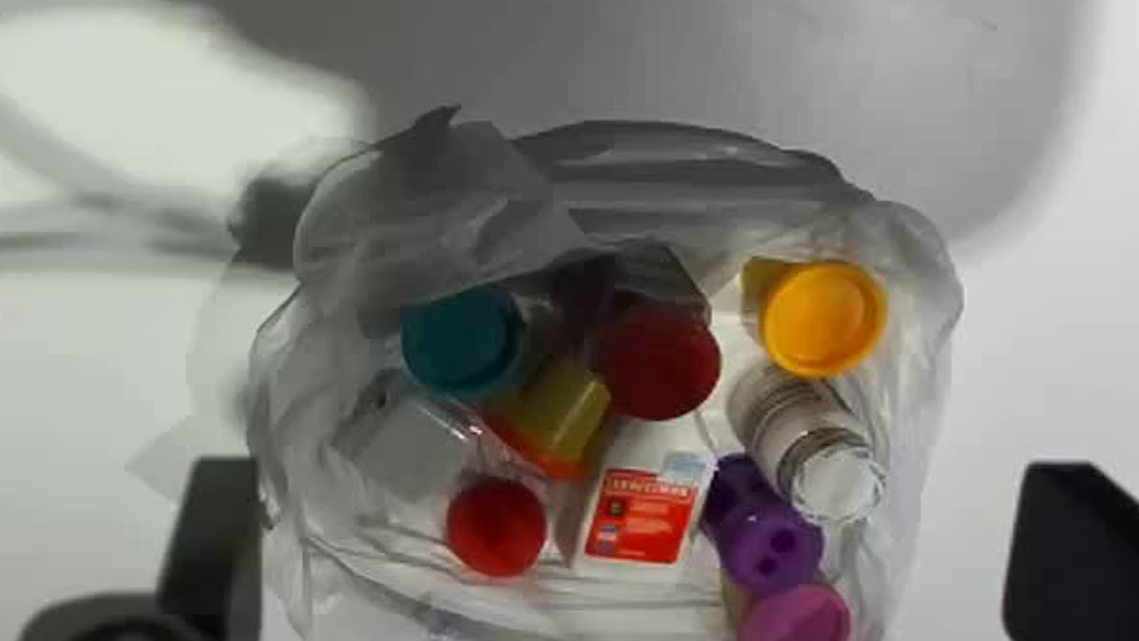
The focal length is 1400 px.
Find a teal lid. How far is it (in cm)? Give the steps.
Location: (468, 324)
Endpoints: (404, 362), (521, 330)
Apparent span = sqrt((521 - 404)^2 + (362 - 330)^2) = 121 px
True span ≈ 5.0 cm
Distance from the camera = focal length * true span / apparent span = 1400 * 5.0 / 121 = 57.9 cm
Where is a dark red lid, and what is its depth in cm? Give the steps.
Location: (653, 353)
Endpoints: (606, 385), (710, 337)
Apparent span = sqrt((710 - 606)^2 + (385 - 337)^2) = 115 px
True span ≈ 4.6 cm
Distance from the camera = focal length * true span / apparent span = 1400 * 4.6 / 115 = 56.0 cm
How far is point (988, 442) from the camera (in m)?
0.671
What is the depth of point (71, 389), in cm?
63.5
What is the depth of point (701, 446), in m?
0.641
